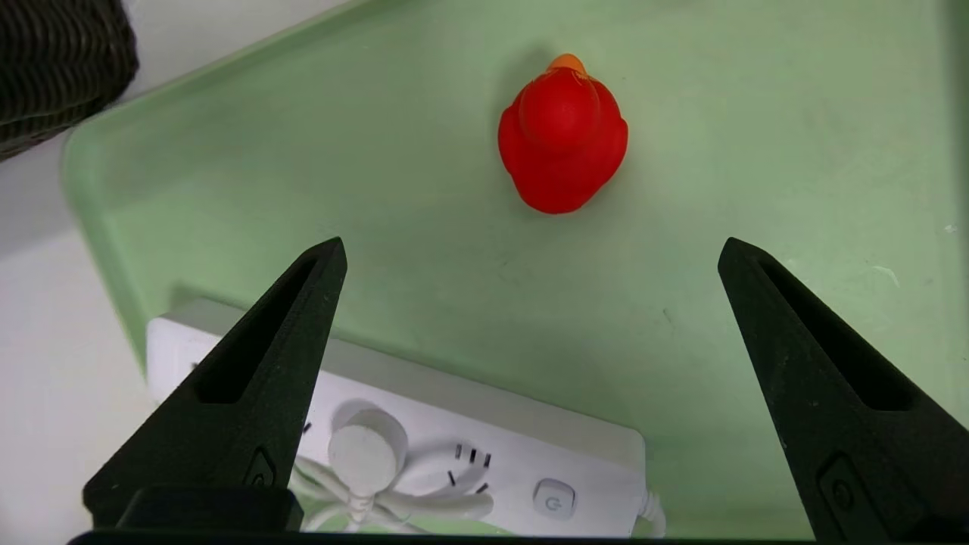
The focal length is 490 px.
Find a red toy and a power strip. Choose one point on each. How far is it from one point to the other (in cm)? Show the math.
Red toy: at (563, 131), depth: about 15.7 cm
Power strip: at (556, 462), depth: about 19.4 cm
Offset in the image plane: about 12.1 cm
Depth offset = 19.4 - 15.7 = 3.7 cm
Straight-line distance = sqrt(offset in the image plane^2 + depth offset^2) = sqrt(12.1^2 + 3.7^2) = 12.7 cm
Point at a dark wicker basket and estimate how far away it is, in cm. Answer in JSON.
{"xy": [69, 57], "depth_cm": 19.9}
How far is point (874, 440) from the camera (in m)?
0.066
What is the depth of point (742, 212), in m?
0.184
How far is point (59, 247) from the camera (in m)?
0.281
